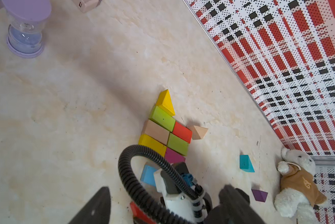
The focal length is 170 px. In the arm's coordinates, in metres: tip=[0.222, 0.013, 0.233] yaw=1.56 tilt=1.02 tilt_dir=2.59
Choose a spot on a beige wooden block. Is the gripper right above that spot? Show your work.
Beige wooden block: at (155, 131)
Where the gripper would land: (122, 187)
Offset right in the picture: about 0.142 m
Offset up in the picture: about 0.077 m
Picture right, in the arm's axes = (cos(yaw), sin(yaw)) = (cos(1.56), sin(1.56)) = (0.011, 1.000)
Picture up, in the arm's axes = (-sin(yaw), cos(yaw)) = (-1.000, 0.011)
Move = offset right * picture right + offset up * picture up = 0.142 * (0.011, 1.000) + 0.077 * (-1.000, 0.011) = (-0.075, 0.143) m
Goal = tip + move = (0.222, 0.013) + (-0.075, 0.143) = (0.147, 0.156) m
Distance to move = sqrt((-0.075)^2 + 0.143^2) = 0.161 m
Lined up (within 0.02 m)? 0.161 >= 0.02, so no
